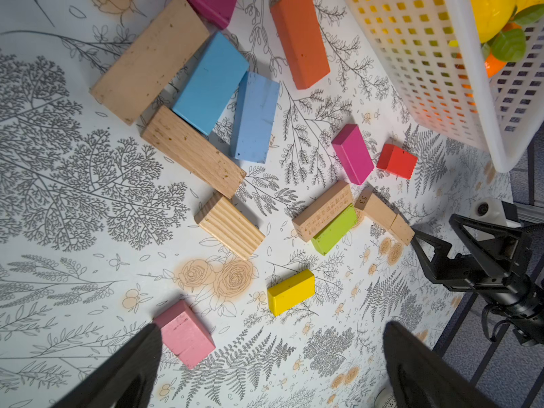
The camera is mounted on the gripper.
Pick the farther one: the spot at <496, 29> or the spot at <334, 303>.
It would be the spot at <334, 303>.
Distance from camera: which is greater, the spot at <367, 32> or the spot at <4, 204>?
Probably the spot at <367, 32>.
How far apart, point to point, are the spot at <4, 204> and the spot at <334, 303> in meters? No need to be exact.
My estimate is 0.35 m.
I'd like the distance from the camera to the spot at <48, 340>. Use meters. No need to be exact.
Its depth is about 0.16 m.
